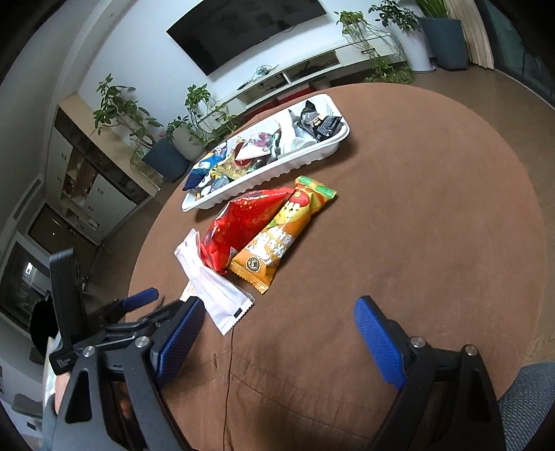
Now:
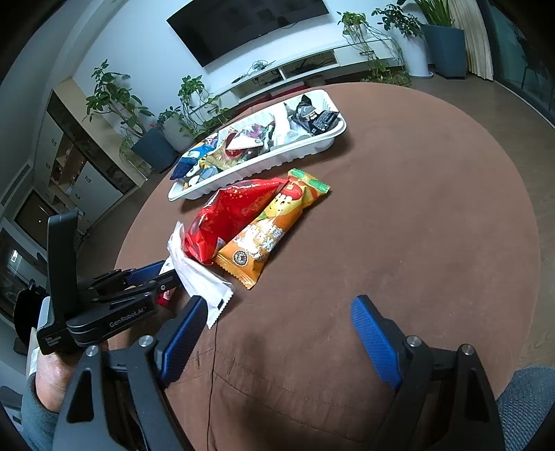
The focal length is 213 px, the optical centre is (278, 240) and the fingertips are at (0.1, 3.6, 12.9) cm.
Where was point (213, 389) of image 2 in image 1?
[230, 390]
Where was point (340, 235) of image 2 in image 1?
[347, 239]
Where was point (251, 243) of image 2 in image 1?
[262, 250]
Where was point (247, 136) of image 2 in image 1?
[254, 145]
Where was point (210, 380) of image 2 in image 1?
[226, 381]
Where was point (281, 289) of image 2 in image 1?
[292, 293]
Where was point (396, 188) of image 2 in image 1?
[401, 191]
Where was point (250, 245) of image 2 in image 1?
[262, 252]
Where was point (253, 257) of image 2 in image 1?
[265, 263]
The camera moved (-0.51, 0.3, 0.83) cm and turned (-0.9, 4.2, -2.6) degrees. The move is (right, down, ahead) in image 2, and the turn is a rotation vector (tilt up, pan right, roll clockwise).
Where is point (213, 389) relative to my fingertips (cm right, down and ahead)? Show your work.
Same point in image 1: (230, 390)
Lens distortion: too large to triangulate
Depth by eye ≈ 13.2 cm
Right of the camera ≈ -5.1 cm
Down from the camera ≈ 11.8 cm
Offset = (right, down, depth) − fingertips = (-5.1, 11.8, 13.2) − (0.1, 3.6, 12.9) = (-5.2, 8.2, 0.3) cm
Would closing now pinch that exact spot? no
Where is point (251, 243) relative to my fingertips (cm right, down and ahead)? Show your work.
Same point in image 1: (262, 250)
Lens distortion: small
Corrected for the turn = (262, 250) rotated by (0.9, -4.2, 2.6) degrees = (246, 246)
Parallax in x = 246 − 251 = -5 px, too small to triangulate
Depth by eye ≈ 17.6 cm
Right of the camera = (x − centre x) × depth / focal length = (251 − 278) × 17.6 / 213 = -2.2 cm
Down from the camera = (y − centre y) × depth / focal length = (243 − 240) × 17.6 / 213 = 0.2 cm
Offset = (right, down, depth) − fingertips = (-2.2, 0.2, 17.6) − (0.1, 3.6, 12.9) = (-2.3, -3.4, 4.7) cm
Would closing now pinch that exact spot? no
